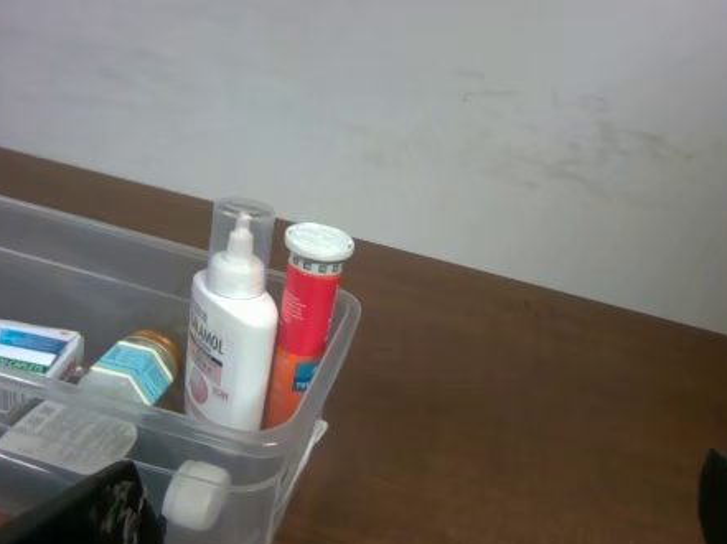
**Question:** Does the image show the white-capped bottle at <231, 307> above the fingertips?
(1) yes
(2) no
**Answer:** (1) yes

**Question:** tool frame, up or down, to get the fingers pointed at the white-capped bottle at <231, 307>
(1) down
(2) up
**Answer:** (1) down

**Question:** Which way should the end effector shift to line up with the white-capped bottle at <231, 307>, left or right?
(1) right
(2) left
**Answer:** (2) left

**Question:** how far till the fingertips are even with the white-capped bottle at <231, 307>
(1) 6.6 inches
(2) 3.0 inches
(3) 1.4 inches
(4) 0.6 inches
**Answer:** (1) 6.6 inches

